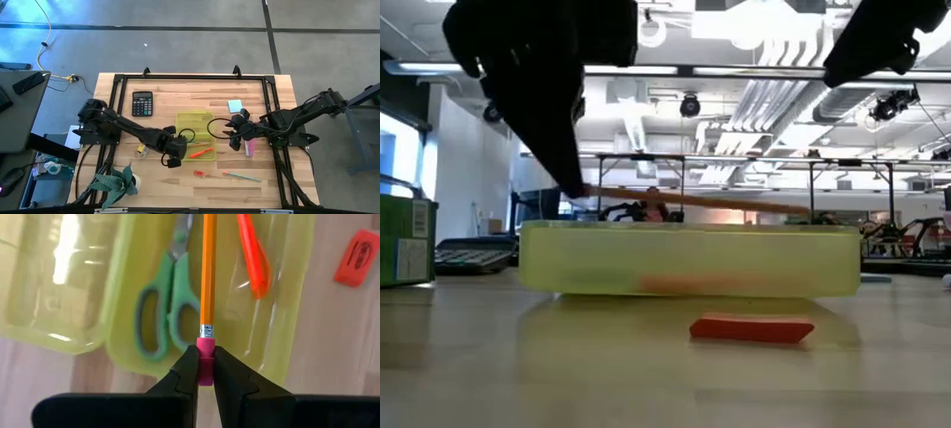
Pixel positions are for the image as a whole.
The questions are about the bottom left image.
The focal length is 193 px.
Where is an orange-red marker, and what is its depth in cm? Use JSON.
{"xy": [252, 255], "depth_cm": 16.4}
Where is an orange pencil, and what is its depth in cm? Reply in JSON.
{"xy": [207, 270], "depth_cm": 10.2}
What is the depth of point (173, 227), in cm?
18.6
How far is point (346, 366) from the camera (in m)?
0.170
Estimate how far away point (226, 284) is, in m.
0.179
